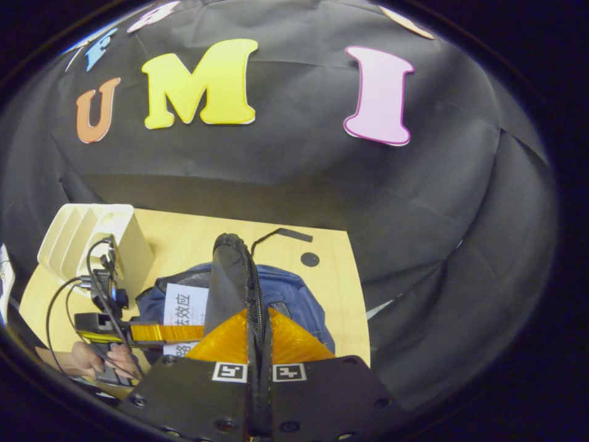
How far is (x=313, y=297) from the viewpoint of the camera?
0.430 meters

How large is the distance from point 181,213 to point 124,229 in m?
0.348

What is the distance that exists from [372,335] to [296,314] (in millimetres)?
713

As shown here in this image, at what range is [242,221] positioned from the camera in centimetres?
68.4

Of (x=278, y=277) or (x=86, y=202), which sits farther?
(x=86, y=202)

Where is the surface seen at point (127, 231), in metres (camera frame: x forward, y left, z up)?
(0.361, 0.392, -0.016)

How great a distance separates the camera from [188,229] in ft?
2.040

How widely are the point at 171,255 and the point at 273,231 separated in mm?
337

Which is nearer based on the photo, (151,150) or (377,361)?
(151,150)

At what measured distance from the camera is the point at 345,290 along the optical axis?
0.488m

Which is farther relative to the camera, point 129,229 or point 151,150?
point 151,150

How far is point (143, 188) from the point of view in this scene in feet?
1.980

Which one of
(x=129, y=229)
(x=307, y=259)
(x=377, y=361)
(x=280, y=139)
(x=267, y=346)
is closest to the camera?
(x=267, y=346)

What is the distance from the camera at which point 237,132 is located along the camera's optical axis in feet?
1.577

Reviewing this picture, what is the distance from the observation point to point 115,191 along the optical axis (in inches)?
24.30

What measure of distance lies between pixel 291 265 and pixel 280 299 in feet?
0.468

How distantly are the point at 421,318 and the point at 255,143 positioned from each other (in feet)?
2.968

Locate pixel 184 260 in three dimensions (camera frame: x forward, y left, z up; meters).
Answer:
(0.514, 0.315, -0.126)

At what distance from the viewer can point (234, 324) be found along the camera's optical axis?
105 mm

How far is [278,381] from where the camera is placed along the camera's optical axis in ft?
0.174

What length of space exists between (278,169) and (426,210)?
470mm

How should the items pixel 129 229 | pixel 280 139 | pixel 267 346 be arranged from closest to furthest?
pixel 267 346 < pixel 129 229 < pixel 280 139

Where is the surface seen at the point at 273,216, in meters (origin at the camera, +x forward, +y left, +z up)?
(0.659, 0.068, 0.018)
